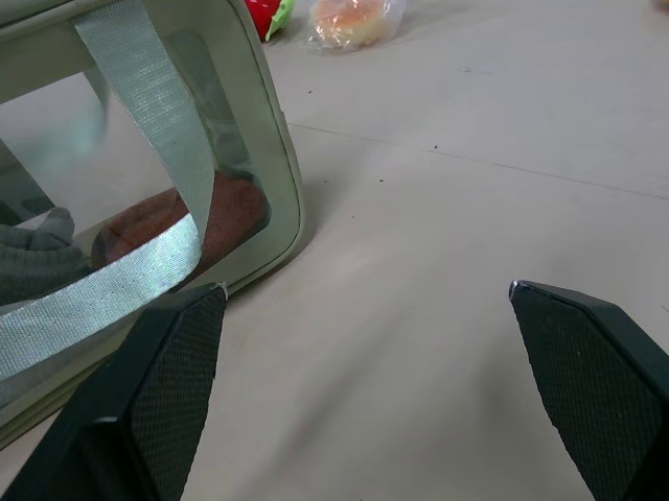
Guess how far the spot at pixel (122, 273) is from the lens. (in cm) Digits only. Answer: 17.8
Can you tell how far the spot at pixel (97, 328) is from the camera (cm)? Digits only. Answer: 17.3
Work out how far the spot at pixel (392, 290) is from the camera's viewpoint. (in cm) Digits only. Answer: 20.3
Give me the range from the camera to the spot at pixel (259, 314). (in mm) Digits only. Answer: 208
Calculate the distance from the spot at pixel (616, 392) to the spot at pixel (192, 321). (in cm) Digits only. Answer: 7.4
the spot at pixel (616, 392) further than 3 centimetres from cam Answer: yep
